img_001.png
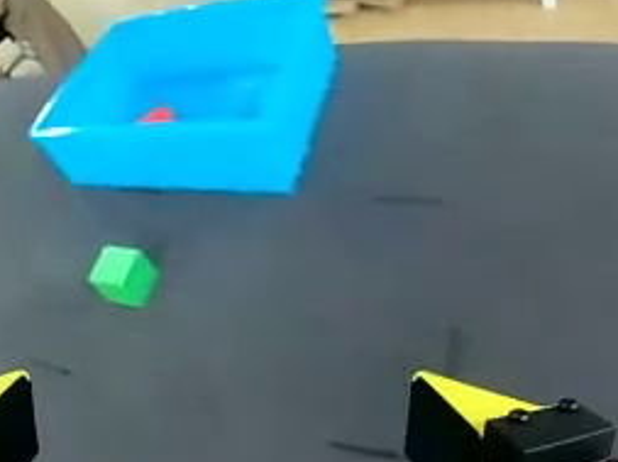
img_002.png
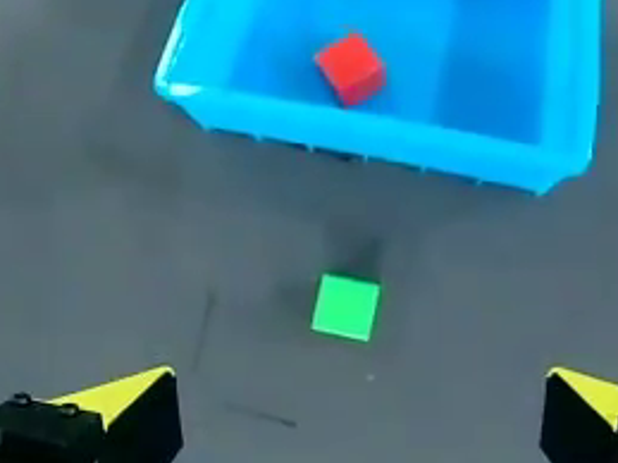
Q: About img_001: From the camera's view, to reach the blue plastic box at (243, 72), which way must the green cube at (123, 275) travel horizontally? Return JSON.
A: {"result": "right"}
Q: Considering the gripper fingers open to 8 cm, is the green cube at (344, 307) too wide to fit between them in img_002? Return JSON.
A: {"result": false}
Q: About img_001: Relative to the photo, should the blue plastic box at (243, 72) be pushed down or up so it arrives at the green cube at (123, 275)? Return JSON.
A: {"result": "down"}
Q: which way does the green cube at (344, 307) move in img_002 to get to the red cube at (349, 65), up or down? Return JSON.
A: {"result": "up"}
